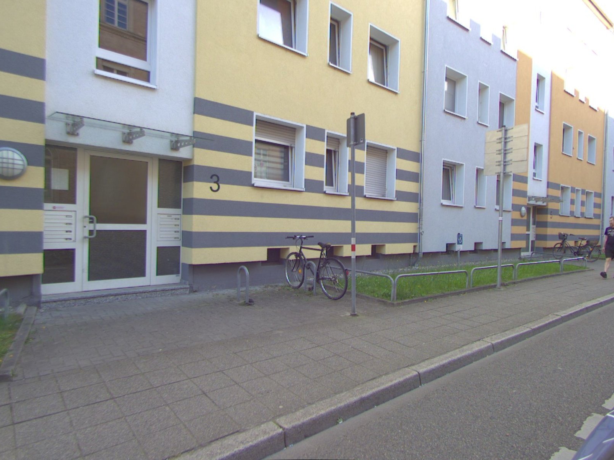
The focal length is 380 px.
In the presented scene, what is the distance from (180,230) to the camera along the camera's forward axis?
687 centimetres

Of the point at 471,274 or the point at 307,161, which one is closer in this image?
the point at 307,161

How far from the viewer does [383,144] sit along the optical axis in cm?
998

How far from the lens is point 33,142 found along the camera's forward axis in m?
5.08

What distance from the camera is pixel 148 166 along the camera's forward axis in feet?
21.2

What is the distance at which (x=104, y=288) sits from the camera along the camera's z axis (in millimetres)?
6030

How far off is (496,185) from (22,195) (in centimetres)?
1342

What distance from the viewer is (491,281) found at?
8738 mm

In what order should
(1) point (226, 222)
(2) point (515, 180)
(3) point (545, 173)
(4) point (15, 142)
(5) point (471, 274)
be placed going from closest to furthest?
(4) point (15, 142) < (1) point (226, 222) < (5) point (471, 274) < (2) point (515, 180) < (3) point (545, 173)

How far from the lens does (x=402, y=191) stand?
34.0 ft

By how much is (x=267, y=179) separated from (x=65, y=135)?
3.62 meters

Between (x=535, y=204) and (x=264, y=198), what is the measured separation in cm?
1418

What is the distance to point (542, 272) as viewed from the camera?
10.5m

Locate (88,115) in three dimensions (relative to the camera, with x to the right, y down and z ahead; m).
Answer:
(-3.16, -1.60, 5.53)

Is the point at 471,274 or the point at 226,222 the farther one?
the point at 471,274

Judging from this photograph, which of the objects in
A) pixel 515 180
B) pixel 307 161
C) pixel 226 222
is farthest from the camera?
pixel 515 180

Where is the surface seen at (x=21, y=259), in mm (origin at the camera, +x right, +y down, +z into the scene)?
(-3724, 366, 5034)

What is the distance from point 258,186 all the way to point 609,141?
22174mm

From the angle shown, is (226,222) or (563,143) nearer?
(226,222)

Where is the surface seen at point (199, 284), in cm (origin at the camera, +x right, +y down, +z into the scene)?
(-191, 93, 681)

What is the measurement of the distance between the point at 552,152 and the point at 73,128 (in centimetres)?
1778

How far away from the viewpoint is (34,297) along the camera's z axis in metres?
5.28

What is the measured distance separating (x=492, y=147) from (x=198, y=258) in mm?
6919
